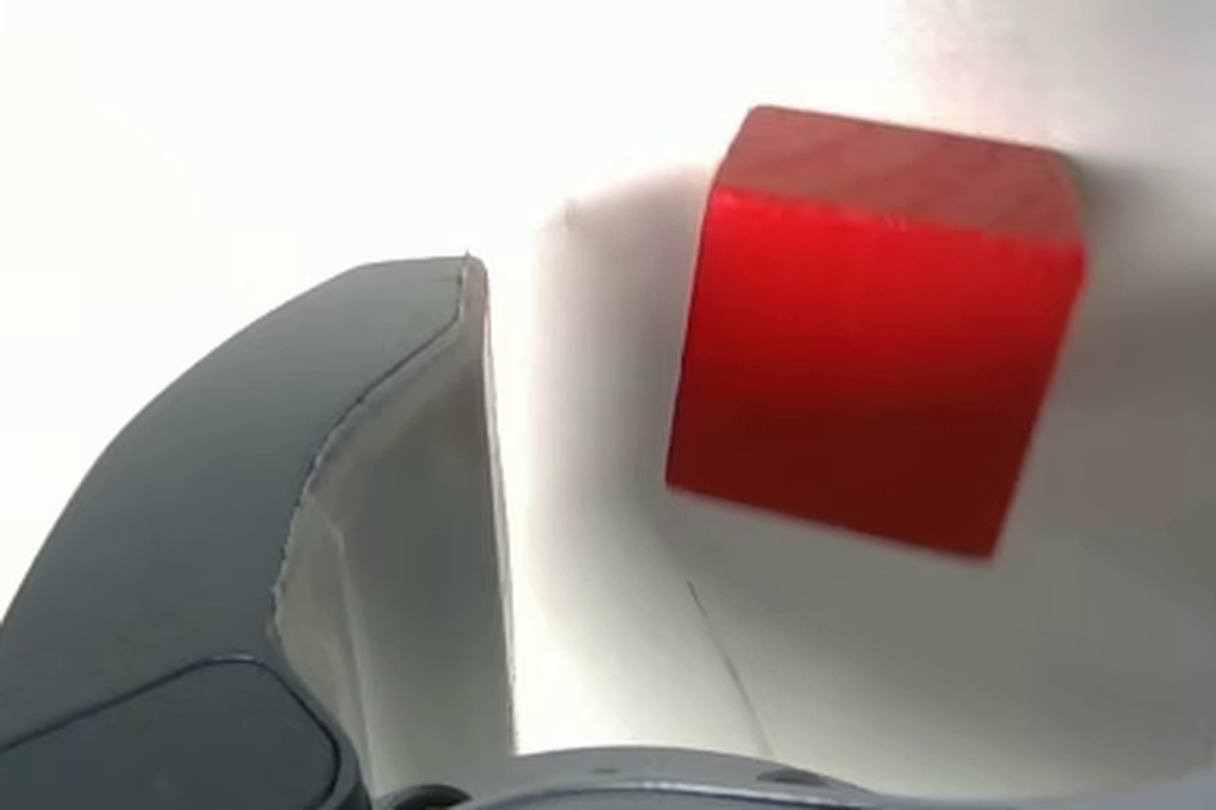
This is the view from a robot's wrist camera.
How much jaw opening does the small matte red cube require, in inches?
about 1.5 inches
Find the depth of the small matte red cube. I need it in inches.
about 5.1 inches
